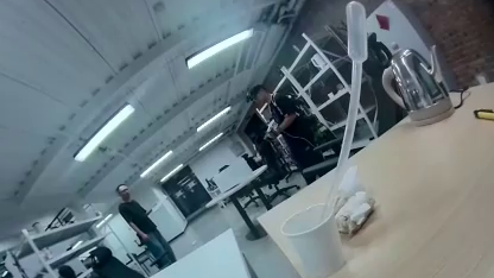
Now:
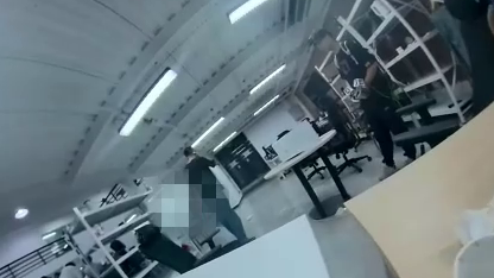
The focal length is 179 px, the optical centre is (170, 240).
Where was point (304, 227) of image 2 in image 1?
[230, 236]
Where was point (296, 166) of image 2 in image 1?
[234, 196]
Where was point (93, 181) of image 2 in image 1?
[42, 203]
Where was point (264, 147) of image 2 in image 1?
[206, 180]
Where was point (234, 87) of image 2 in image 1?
[184, 124]
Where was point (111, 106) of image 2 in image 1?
[69, 131]
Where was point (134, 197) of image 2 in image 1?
[84, 222]
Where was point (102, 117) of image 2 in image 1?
[60, 141]
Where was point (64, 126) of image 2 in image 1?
[21, 145]
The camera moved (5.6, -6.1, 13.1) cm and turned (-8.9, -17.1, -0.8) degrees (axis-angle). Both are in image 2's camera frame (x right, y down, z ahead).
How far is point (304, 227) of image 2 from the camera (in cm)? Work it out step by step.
Same point in image 1: (230, 236)
Lens distortion: too large to triangulate
Depth by eye ~ 34.5 cm
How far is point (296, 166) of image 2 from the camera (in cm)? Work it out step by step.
Same point in image 1: (234, 196)
Lens distortion: too large to triangulate
Depth by eye ~ 167.4 cm
